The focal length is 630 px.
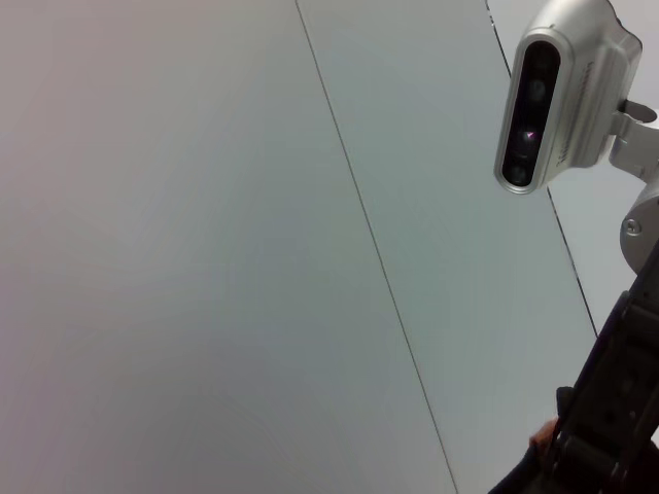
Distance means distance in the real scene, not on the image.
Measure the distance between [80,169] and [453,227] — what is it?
1.369ft

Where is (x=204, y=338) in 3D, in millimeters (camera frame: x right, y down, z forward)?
(-86, 65, 459)

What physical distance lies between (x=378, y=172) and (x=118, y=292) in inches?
11.67

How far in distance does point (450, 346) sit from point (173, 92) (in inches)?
15.00

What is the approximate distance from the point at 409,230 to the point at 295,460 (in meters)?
0.26

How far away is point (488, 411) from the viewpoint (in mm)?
689

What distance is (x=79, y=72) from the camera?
0.42m

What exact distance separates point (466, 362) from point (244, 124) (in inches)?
13.96

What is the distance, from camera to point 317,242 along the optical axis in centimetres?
54.6

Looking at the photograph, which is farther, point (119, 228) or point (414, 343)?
point (414, 343)

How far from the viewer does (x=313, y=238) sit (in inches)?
21.42

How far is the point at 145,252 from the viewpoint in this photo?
0.43 metres

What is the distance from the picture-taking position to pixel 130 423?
0.42 m

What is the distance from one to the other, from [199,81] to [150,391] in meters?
0.23

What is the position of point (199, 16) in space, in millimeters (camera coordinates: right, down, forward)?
(-96, -181, 490)

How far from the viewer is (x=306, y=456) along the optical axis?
509mm

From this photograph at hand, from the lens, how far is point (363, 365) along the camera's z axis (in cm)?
56.8

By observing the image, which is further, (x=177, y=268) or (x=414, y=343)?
(x=414, y=343)

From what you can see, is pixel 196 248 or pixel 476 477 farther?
pixel 476 477

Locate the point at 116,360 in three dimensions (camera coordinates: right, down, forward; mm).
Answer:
(-135, 73, 413)

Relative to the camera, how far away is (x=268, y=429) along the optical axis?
488 millimetres
